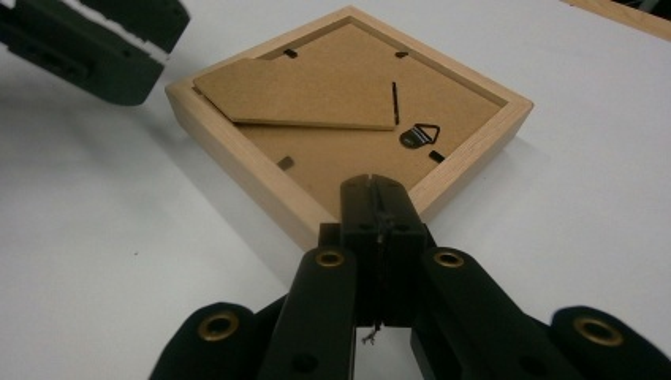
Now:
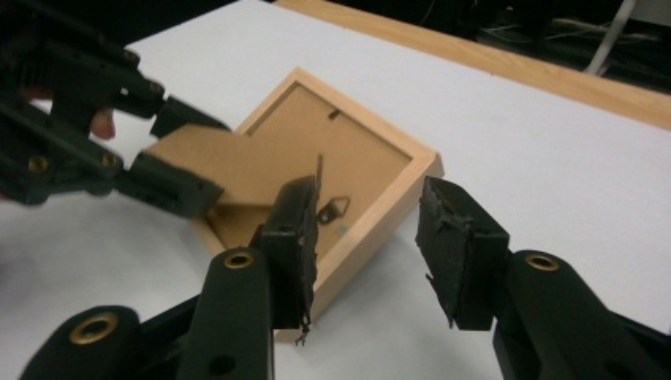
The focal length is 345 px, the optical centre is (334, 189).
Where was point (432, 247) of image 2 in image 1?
on the gripper
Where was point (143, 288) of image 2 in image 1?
[126, 213]
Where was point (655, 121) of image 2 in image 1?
out of view
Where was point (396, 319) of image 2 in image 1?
hidden
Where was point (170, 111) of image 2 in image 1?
moved
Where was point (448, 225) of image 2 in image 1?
on the gripper
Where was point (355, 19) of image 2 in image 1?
out of view
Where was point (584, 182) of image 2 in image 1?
out of view
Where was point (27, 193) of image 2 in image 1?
moved
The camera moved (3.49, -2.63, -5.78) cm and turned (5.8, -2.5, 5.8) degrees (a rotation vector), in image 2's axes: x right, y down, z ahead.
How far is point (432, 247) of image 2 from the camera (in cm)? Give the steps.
Same point in image 1: it moves with the camera, so can't triangulate
Depth by eye ≈ 9.1 cm
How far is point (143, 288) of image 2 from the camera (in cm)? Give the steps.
Same point in image 1: (126, 213)
Lens distortion: small
Without the rotation = (126, 213) rotated by (-5.8, 2.5, -5.8) degrees = (148, 267)
Parallax in y = 267 − 288 = -21 px
Pixels from centre = 267 − 189 = 78 px
Depth = (focal length × move down − pixels from centre × move ahead) / parallax = (345 × (-2.63) − 78 × (-5.78)) / (-21) = (-907.35 − (-450.84)) / (-21) = -456.51 / (-21) = 21.7 cm
